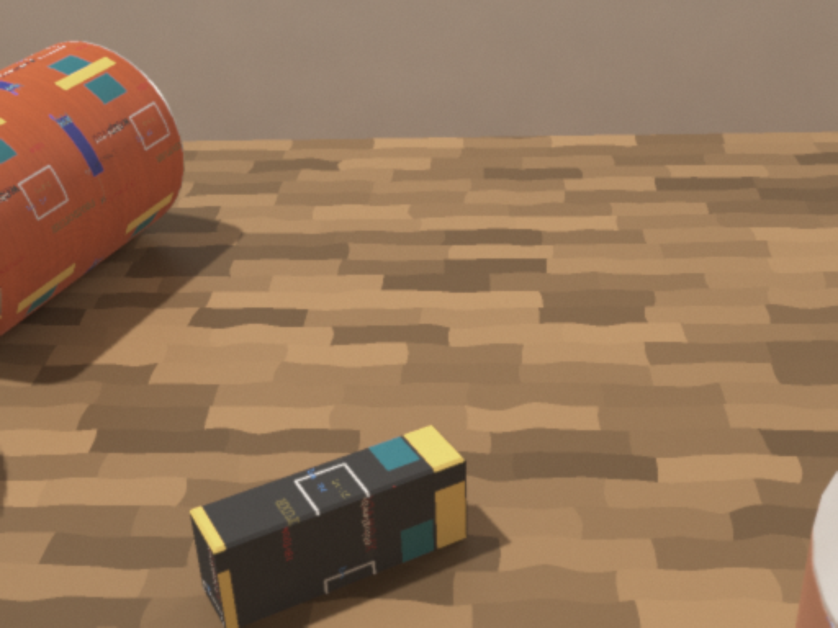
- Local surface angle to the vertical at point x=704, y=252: 90°
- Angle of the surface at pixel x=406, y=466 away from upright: 89°
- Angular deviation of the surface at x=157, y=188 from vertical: 14°
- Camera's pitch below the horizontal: 31°
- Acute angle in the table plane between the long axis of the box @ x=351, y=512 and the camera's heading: 63°
